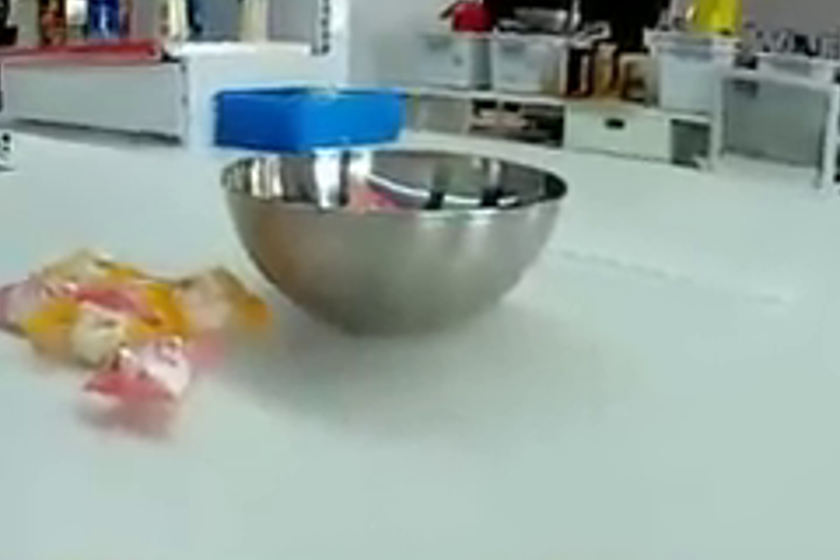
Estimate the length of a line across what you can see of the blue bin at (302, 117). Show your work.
Physical size ≈ 32.2 cm
Edges: (215, 120), (404, 120)
Size in pixels = 404 - 215 = 189 px
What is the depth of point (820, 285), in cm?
52.3
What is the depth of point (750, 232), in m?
0.687
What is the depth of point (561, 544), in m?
0.237
